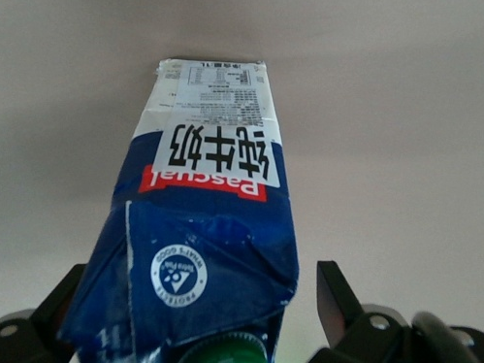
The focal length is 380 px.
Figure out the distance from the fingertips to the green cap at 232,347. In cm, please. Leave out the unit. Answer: 6
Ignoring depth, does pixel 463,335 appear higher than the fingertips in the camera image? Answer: no
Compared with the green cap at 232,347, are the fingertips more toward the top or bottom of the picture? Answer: top
